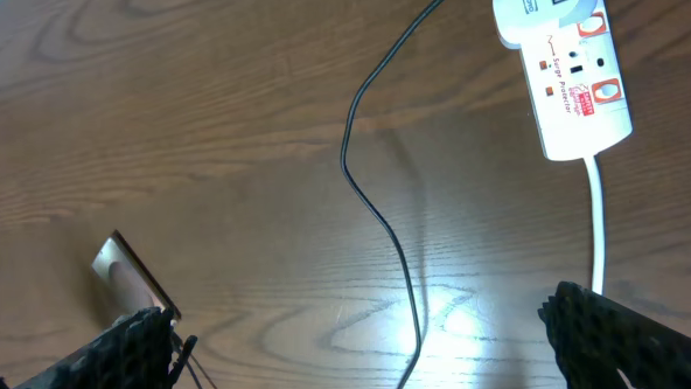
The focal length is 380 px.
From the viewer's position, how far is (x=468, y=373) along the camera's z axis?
398mm

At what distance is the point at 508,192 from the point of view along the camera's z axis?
358 millimetres

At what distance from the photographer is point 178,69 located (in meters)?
0.47

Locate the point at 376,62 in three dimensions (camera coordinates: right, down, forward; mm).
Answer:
(32, -135, 384)

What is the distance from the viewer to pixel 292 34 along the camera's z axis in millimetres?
412

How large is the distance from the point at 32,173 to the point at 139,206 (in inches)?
9.28

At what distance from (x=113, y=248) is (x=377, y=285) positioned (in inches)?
15.58

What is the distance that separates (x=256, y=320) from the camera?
489mm

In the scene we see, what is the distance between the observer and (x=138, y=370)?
82 mm

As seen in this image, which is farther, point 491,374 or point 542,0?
point 491,374

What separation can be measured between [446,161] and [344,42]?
0.16m

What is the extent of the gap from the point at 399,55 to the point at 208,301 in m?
0.40

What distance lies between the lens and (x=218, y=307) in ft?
1.67

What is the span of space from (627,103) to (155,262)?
0.58 m

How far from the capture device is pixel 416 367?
419 millimetres

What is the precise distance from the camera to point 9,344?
0.70m

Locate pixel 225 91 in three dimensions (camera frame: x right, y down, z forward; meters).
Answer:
(-0.144, -0.124, 0.453)

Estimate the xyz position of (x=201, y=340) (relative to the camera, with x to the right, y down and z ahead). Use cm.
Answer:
(-20.0, 20.3, 52.8)

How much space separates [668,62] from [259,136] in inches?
15.42

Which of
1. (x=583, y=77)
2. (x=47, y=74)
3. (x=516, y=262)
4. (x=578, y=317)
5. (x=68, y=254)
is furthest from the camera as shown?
(x=68, y=254)

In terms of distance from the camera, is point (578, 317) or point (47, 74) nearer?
point (578, 317)

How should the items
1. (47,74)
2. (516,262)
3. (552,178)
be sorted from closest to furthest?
(552,178) < (516,262) < (47,74)

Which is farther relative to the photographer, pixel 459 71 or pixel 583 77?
pixel 459 71
